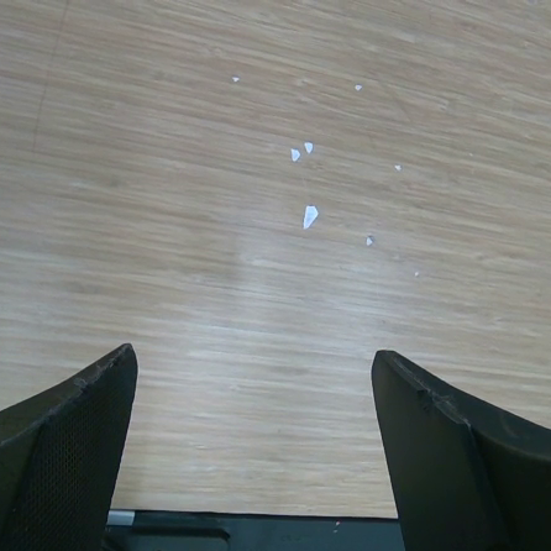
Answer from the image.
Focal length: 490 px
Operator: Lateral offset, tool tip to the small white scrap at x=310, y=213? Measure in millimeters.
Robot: 33 millimeters right.
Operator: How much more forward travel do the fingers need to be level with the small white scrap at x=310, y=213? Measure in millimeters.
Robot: ~173 millimeters.
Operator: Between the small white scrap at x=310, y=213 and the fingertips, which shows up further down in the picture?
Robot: The fingertips.
